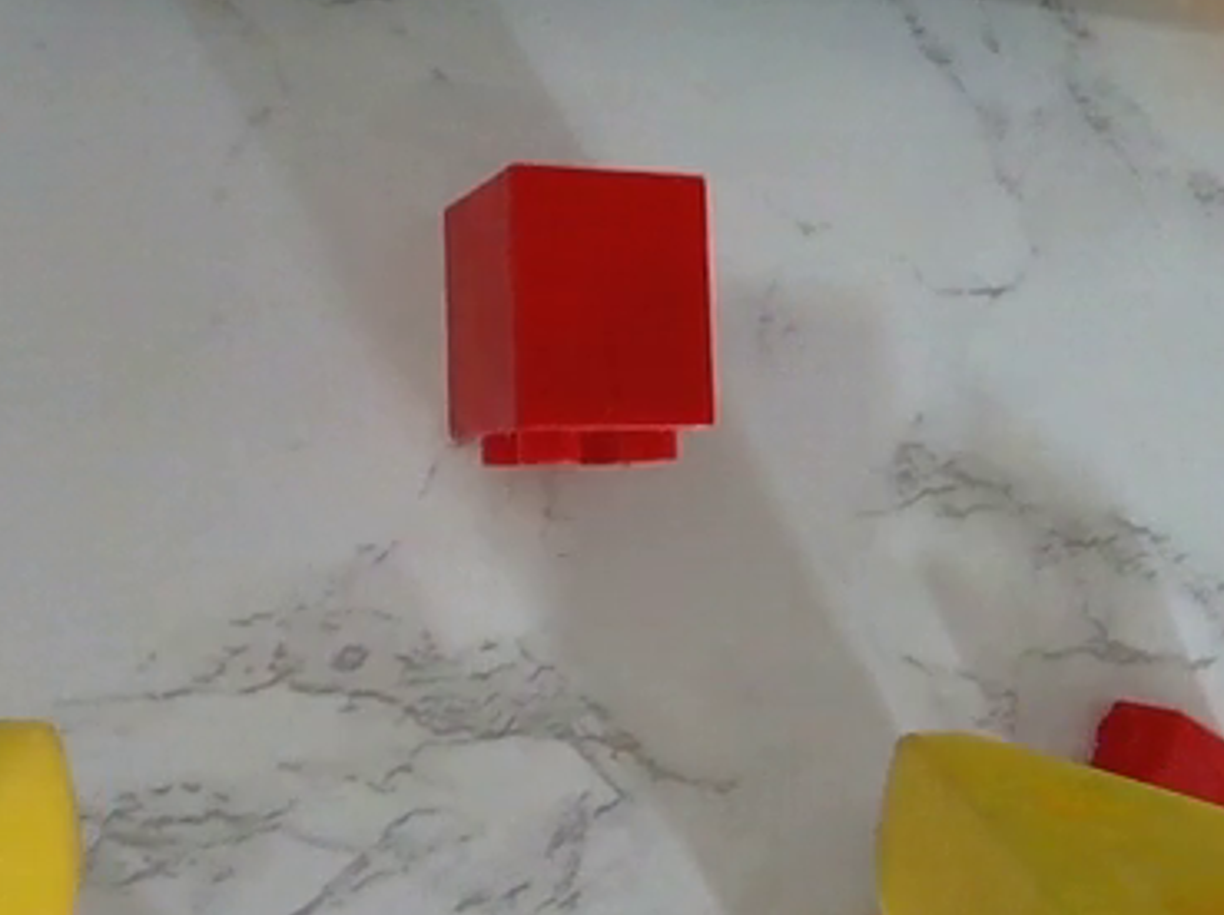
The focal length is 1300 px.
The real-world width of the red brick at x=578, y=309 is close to 1.6 inches.
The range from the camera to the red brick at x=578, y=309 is 7.4 inches.
